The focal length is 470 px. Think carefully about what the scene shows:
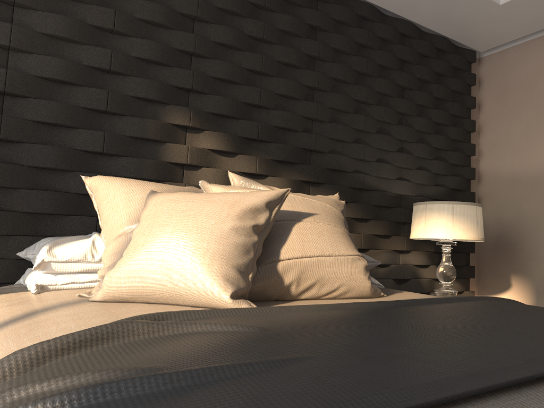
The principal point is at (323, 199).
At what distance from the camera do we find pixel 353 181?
3072 millimetres

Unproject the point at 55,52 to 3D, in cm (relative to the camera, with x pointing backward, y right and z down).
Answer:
(-211, -121, -66)

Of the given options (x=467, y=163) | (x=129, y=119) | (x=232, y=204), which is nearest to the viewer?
(x=232, y=204)

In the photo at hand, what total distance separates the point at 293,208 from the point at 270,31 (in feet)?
4.88

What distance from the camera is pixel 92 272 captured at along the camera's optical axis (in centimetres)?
173

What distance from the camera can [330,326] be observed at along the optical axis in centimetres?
99

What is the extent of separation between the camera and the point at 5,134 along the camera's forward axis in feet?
6.42

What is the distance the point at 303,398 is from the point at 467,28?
3538mm

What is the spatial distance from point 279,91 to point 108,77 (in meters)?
0.93

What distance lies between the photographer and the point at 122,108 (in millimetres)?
2245

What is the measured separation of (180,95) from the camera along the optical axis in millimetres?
2447

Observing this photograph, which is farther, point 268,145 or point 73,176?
point 268,145

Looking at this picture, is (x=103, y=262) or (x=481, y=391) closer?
(x=481, y=391)

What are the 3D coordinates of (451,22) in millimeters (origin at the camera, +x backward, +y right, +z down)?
(-3471, 951, -1317)

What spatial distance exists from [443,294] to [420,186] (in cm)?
90

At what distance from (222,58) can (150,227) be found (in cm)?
148

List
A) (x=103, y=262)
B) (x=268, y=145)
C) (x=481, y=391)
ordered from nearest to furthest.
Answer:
(x=481, y=391), (x=103, y=262), (x=268, y=145)

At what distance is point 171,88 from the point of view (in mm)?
2402

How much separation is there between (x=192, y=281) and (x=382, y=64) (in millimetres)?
2461

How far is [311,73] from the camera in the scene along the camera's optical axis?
2916 millimetres

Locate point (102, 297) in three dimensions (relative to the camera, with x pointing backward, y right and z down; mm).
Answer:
(-1353, -639, 283)

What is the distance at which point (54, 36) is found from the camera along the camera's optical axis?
2103 mm

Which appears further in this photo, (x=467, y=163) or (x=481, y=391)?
(x=467, y=163)
